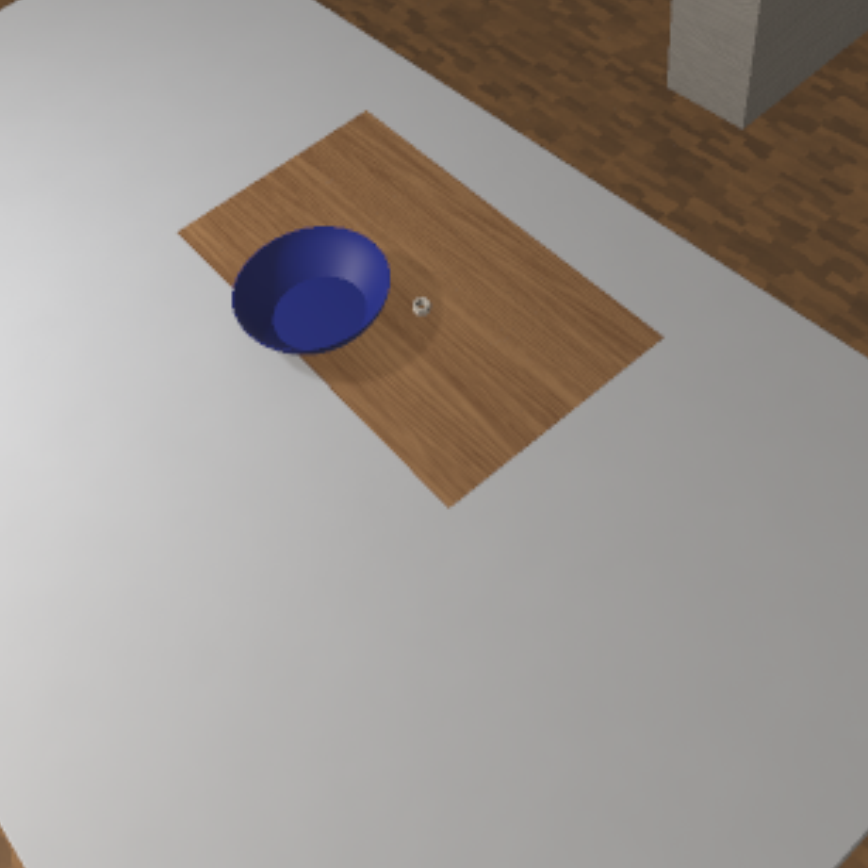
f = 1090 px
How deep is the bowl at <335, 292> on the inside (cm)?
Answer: 4cm
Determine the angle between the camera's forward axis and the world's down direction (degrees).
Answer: 33°
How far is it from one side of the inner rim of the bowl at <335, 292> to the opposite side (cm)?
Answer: 16cm
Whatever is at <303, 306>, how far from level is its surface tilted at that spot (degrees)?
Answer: 0°
